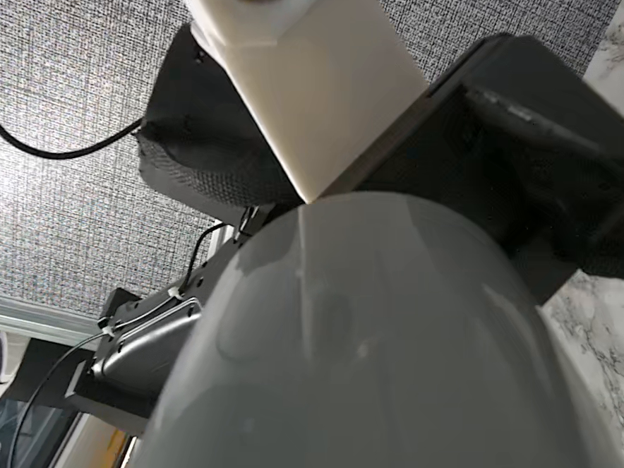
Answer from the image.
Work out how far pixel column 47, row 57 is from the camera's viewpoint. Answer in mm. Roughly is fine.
660 mm.
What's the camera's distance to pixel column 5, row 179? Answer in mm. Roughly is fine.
731 mm.
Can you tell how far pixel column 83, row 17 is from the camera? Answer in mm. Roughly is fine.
639 mm.
